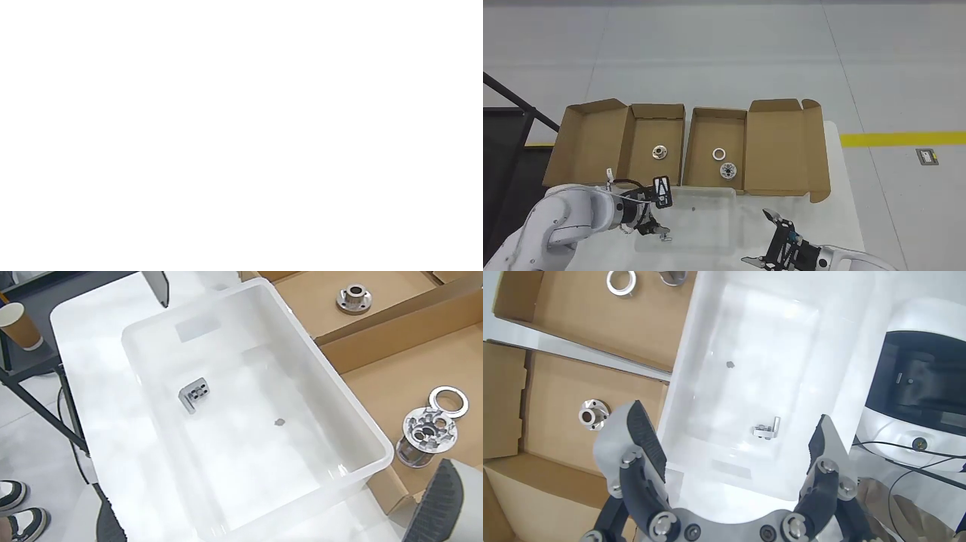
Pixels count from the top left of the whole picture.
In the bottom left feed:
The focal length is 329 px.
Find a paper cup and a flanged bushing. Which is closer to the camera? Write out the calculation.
Paper cup: at (20, 323), depth ≈ 90.6 cm
Flanged bushing: at (354, 297), depth ≈ 50.9 cm
Comparison: 50.9 < 90.6
Answer: flanged bushing
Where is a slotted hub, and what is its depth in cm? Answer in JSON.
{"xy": [426, 434], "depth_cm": 35.8}
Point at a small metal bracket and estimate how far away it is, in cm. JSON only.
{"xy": [196, 394], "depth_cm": 44.6}
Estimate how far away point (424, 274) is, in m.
0.56
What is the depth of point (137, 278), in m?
0.60
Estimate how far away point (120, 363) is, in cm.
49.4
